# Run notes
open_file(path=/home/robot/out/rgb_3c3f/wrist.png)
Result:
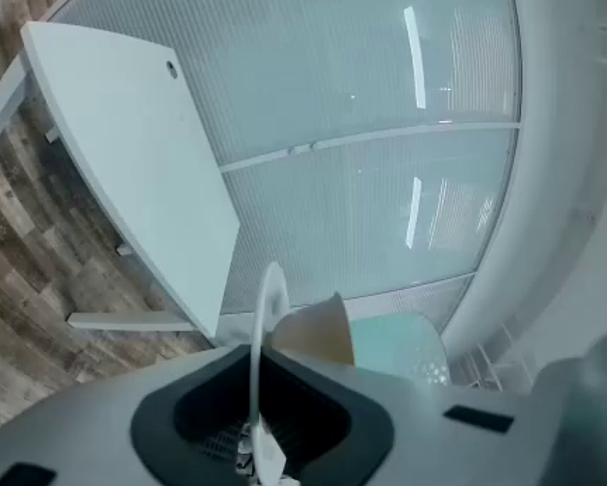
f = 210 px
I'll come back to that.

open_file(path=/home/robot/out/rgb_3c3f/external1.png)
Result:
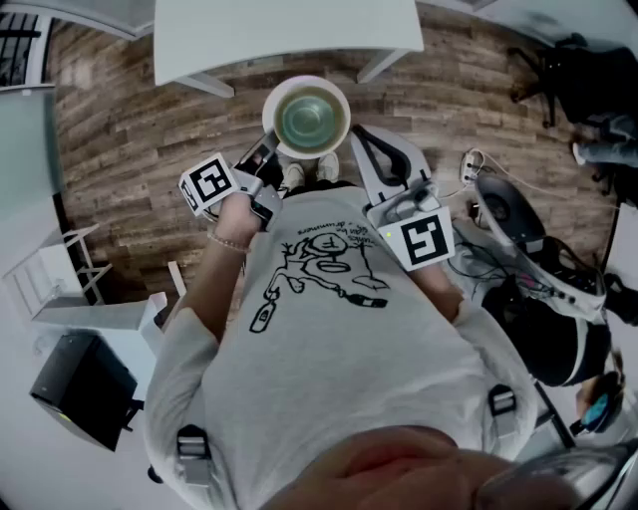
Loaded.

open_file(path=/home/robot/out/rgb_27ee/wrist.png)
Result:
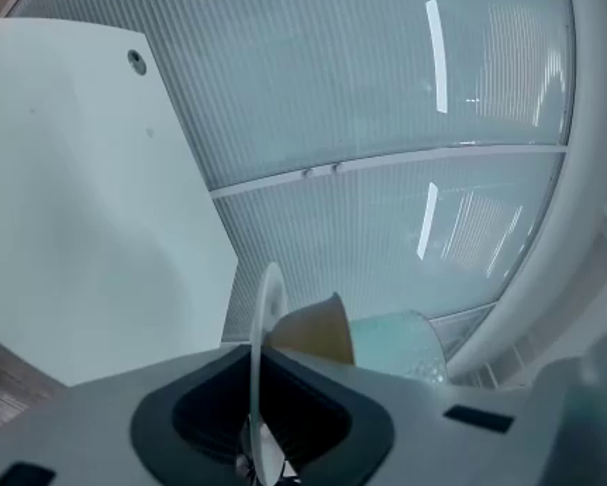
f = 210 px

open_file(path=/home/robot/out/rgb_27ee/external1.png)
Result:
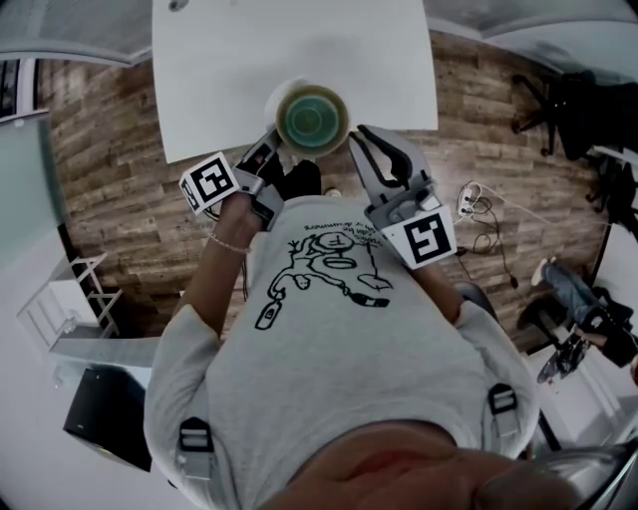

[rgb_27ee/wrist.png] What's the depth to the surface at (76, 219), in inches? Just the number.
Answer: 7
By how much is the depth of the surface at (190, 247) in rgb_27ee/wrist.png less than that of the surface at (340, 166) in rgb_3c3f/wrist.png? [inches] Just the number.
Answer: 20
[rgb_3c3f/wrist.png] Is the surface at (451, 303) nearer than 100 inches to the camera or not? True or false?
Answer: true
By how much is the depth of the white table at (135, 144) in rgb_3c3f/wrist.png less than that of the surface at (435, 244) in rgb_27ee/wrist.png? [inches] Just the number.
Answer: 25
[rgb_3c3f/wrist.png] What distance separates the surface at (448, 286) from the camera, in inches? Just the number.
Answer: 65
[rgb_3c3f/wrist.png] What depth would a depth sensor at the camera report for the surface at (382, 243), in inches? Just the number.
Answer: 51
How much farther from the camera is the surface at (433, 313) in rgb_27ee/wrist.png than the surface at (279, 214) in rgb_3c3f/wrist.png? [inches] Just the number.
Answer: 10
